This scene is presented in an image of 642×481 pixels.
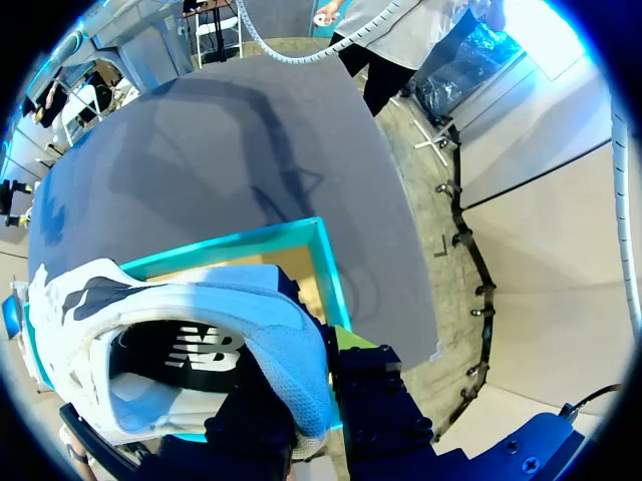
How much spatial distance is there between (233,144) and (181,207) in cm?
17.9

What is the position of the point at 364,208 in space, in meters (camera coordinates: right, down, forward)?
(0.093, -0.075, 0.425)

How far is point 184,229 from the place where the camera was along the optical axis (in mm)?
367

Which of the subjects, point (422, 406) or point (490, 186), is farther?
point (422, 406)

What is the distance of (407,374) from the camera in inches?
45.79

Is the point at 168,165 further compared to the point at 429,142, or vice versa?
the point at 429,142

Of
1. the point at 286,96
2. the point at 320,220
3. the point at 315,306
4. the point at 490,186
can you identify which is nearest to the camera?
the point at 320,220

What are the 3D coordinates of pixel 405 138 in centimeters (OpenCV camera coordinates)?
(68.0, -84.2, 142.4)

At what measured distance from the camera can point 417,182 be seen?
1371 millimetres

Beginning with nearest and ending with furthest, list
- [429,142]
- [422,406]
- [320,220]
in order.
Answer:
[320,220] → [422,406] → [429,142]

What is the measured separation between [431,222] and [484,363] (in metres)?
1.361

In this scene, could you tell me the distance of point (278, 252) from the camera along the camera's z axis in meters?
0.382

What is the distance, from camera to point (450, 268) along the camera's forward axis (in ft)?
4.330

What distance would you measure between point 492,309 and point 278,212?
69.34 inches

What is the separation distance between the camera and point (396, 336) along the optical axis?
394 mm

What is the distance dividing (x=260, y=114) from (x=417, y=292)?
547 mm

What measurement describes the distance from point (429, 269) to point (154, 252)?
1.446 metres

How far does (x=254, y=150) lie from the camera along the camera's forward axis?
1.352 ft

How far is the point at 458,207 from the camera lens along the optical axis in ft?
4.321

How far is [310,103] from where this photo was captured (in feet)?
1.486

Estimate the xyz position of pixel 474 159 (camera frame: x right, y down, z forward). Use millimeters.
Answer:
(1143, -630, 1157)

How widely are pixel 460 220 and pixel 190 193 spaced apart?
1645 mm

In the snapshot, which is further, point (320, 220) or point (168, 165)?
point (168, 165)
